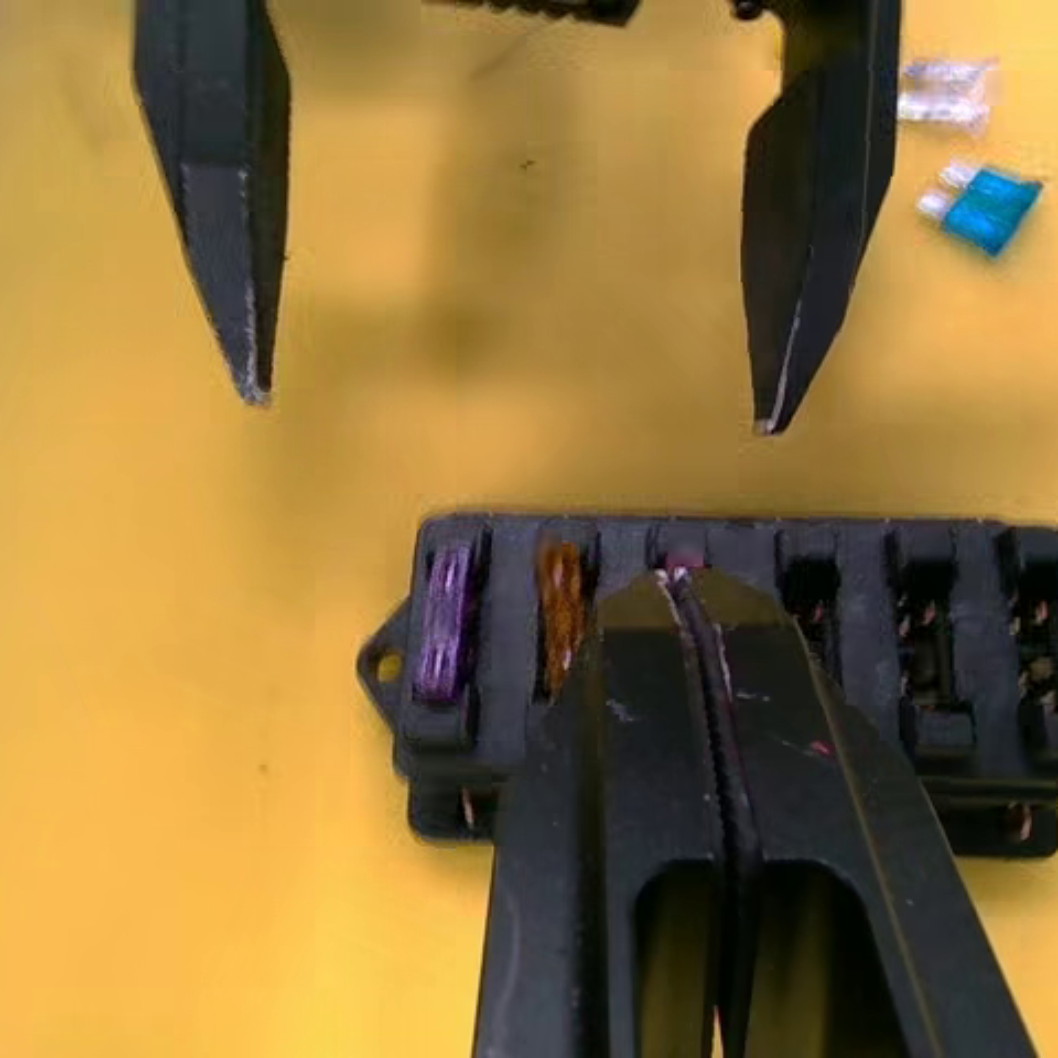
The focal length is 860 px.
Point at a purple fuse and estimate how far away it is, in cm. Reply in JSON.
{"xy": [448, 611], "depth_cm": 11.4}
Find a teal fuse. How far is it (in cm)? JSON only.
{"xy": [990, 203], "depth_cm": 16.3}
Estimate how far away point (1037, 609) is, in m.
0.114
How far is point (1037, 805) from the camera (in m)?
0.115
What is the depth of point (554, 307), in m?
0.162
